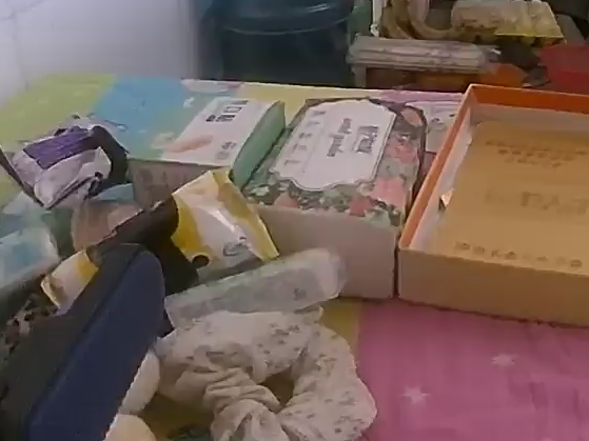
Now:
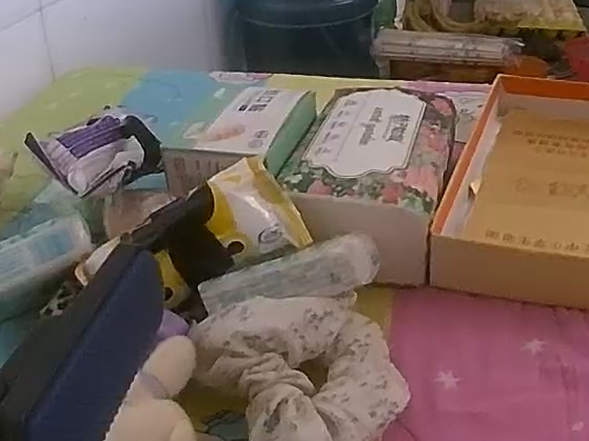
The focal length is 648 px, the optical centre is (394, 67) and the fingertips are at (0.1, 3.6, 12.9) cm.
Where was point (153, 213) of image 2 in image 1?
[118, 225]
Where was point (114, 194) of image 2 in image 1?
[81, 205]
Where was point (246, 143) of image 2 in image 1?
[212, 154]
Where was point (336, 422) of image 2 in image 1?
[301, 439]
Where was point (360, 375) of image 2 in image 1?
[326, 390]
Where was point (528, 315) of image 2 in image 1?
[497, 329]
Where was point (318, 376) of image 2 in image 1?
[284, 391]
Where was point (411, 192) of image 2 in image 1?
[378, 205]
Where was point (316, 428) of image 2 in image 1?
out of view
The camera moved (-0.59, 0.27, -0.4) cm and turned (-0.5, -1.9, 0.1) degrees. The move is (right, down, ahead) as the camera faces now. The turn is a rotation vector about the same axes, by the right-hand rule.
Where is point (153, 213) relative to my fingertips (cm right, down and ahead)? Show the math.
Match in image 1: (118, 225)
Lens distortion: too large to triangulate
Estimated depth ≈ 29.5 cm
Right of the camera ≈ -11.8 cm
Down from the camera ≈ 7.1 cm
Offset = (right, down, depth) - fingertips = (-11.8, 7.1, 29.5) - (0.1, 3.6, 12.9) = (-11.9, 3.5, 16.6) cm
Is that point where the fingertips would close? no
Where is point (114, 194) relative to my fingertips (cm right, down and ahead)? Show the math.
Match in image 1: (81, 205)
Lens distortion: too large to triangulate
Estimated depth ≈ 32.4 cm
Right of the camera ≈ -15.2 cm
Down from the camera ≈ 6.9 cm
Offset = (right, down, depth) - fingertips = (-15.2, 6.9, 32.4) - (0.1, 3.6, 12.9) = (-15.3, 3.3, 19.5) cm
Is that point where the fingertips would close? no
